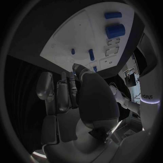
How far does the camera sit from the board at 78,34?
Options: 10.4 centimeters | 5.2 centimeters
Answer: 10.4 centimeters
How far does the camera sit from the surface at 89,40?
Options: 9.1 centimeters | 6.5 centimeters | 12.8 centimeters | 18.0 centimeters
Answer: 12.8 centimeters
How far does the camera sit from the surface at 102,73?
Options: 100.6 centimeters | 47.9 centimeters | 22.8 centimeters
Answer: 47.9 centimeters
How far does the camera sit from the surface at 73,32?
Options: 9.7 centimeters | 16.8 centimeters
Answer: 9.7 centimeters
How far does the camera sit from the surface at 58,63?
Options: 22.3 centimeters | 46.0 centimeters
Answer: 22.3 centimeters
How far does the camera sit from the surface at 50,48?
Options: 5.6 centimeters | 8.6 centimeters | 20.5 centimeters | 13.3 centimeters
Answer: 13.3 centimeters
